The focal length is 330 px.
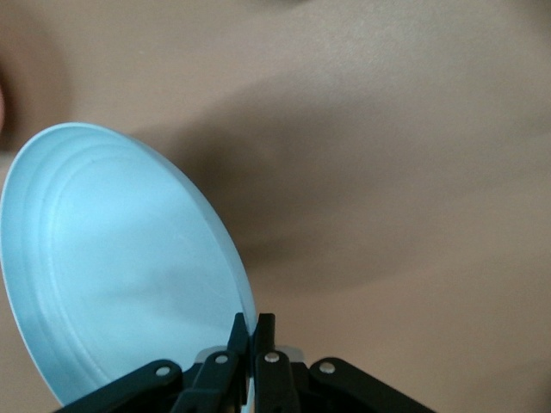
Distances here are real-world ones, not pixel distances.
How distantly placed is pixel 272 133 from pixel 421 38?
135 mm

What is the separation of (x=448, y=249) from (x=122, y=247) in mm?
272

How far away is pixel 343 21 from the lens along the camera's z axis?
25.0cm

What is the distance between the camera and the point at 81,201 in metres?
0.184

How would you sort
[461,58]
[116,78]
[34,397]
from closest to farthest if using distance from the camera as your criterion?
[461,58] → [116,78] → [34,397]

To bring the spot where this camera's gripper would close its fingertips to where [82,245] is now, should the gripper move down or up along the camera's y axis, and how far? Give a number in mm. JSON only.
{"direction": "up", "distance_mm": 37}

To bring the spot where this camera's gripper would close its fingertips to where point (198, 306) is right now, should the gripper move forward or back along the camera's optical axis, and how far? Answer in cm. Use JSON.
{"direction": "forward", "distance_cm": 2.0}

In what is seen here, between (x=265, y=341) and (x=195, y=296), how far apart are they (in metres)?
0.065

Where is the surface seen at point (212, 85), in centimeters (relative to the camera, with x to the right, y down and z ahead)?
(-5.4, -10.1, 27.3)

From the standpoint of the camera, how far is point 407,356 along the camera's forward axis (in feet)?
1.143

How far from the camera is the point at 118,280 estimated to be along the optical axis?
0.197 metres

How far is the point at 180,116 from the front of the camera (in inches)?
11.14

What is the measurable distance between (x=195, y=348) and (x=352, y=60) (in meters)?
0.233

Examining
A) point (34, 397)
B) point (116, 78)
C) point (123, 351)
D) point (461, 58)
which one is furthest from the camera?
point (34, 397)

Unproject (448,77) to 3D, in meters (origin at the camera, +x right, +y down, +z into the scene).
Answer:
(0.133, -0.102, 0.257)

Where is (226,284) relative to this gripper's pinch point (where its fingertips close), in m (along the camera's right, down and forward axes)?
(-0.015, -0.020, 0.008)

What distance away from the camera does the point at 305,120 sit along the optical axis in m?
0.277

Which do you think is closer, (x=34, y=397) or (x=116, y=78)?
(x=116, y=78)

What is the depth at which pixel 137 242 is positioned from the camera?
18.4 centimetres

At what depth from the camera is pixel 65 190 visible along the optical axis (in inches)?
7.24

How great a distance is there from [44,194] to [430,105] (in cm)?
27.7

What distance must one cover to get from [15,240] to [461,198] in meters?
0.329

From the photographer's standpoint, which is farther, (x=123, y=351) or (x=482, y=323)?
(x=482, y=323)

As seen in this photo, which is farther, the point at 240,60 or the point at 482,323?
the point at 482,323

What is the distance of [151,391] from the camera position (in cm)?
10.0

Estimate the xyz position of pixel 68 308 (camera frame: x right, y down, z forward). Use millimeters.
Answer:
(-133, 64, 209)

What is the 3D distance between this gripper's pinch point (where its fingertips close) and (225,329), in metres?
0.024
